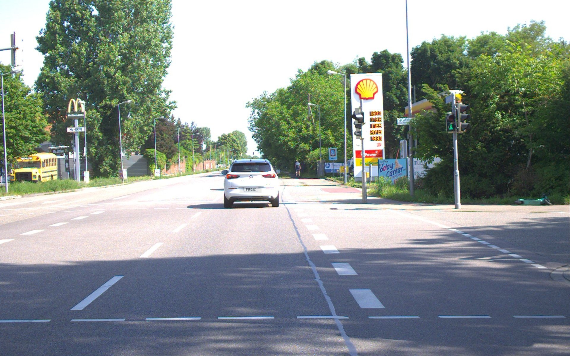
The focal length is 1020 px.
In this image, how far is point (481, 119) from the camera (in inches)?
1399

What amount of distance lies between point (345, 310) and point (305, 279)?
8.61 ft

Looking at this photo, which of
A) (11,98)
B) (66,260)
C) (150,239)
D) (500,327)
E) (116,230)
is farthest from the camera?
(11,98)

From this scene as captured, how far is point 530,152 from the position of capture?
36.4 meters

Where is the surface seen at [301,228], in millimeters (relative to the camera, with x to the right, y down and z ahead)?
(414, 1225, 23275)

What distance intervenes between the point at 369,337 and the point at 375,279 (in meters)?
4.35

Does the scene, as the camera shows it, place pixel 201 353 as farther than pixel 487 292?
No

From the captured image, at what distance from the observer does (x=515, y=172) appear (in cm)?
3571

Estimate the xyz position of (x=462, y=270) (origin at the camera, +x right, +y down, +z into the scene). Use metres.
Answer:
(2.51, 1.33, 14.26)

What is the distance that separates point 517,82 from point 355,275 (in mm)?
22590

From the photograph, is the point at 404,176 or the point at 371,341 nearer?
the point at 371,341

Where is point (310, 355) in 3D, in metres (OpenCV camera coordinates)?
(0.22, 1.42, 8.02)

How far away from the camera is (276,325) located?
9575 mm

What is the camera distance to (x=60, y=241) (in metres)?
20.2

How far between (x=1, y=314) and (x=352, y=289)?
4.24 metres

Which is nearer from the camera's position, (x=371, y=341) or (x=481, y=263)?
(x=371, y=341)

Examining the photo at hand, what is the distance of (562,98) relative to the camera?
33643 millimetres

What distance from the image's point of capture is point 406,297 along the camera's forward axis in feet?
38.1

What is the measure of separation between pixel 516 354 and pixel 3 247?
12.8m

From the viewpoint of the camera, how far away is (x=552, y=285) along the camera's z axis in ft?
41.3

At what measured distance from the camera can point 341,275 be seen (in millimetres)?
13764

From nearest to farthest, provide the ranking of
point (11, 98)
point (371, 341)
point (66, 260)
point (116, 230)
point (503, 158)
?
point (371, 341), point (66, 260), point (116, 230), point (503, 158), point (11, 98)

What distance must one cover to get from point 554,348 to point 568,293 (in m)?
3.58
